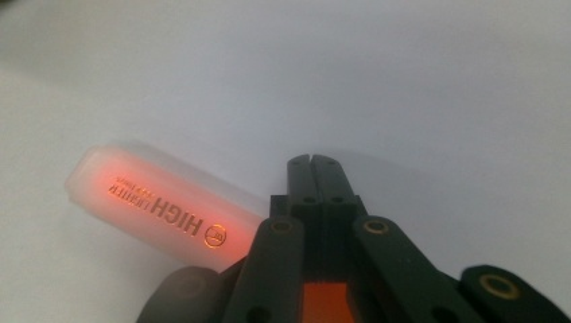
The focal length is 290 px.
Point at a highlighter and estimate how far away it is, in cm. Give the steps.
Position in the image: (155, 205)
Edges: (144, 241), (177, 176)
Apparent size = √((177 − 144)² + (241 − 176)²) = 73 px
Physical size ≈ 2.8 cm
Distance from the camera = focal length × physical size ÷ apparent size = 290 × 2.8 ÷ 73 = 11.1 cm
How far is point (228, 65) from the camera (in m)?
0.14
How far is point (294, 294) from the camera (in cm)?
5.0
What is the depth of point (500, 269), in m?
0.06
